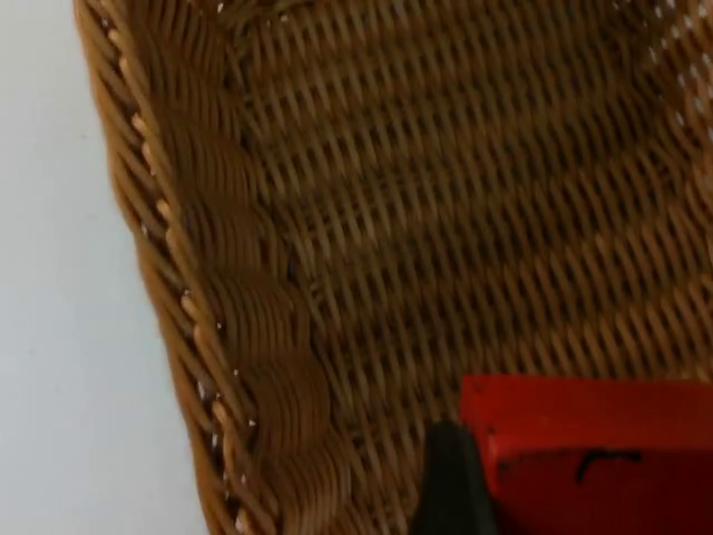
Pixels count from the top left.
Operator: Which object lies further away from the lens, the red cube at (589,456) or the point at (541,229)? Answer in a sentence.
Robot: Of the pair the red cube at (589,456) and the point at (541,229), the one farther out is the point at (541,229).
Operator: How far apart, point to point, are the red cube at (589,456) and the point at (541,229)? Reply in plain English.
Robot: Straight-line distance, the red cube at (589,456) to the point at (541,229): 146 mm.
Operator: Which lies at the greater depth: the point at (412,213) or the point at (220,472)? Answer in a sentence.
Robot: Of the point at (412,213) and the point at (220,472), the one sitting further away is the point at (412,213).
